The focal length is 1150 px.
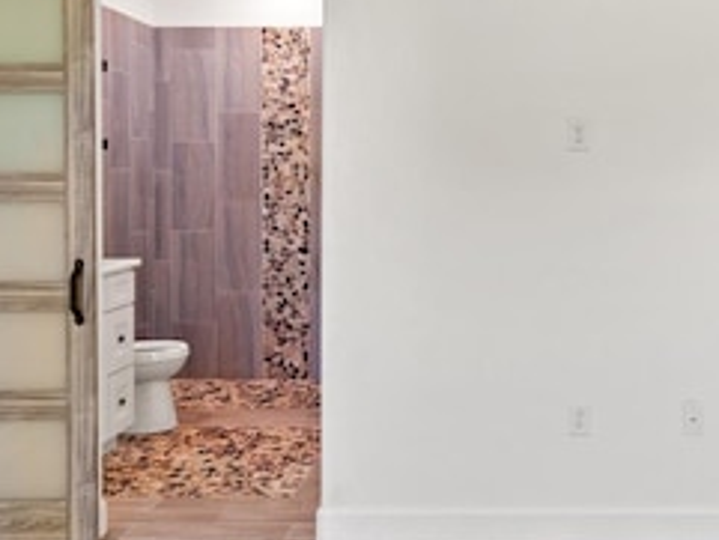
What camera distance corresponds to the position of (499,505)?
4.13 meters

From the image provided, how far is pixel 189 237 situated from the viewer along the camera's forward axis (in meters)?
8.11

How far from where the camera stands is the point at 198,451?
19.7 ft

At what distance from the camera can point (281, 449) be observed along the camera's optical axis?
19.8 feet

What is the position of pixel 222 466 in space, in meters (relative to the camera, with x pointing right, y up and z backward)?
(-0.65, -0.95, -5.62)

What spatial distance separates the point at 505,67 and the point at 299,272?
4.11 metres

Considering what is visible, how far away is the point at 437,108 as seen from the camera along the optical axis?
4.16 m

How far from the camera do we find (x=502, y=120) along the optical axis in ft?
13.6

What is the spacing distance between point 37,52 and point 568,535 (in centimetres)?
259

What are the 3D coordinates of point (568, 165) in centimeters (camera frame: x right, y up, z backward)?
(76, 38, -411)

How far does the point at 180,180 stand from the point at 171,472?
3038mm

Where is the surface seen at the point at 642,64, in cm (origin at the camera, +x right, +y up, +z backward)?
(102, 74, -406)

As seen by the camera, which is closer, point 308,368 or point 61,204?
point 61,204

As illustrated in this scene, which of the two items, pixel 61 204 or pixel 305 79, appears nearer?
pixel 61 204

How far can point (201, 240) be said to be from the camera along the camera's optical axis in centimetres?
811

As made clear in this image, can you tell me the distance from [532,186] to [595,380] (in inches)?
29.2

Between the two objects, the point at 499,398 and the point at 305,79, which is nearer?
the point at 499,398

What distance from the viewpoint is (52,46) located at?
14.2ft

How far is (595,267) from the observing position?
13.4ft

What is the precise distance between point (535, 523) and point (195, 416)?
3.48m

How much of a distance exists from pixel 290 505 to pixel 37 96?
1.88 meters
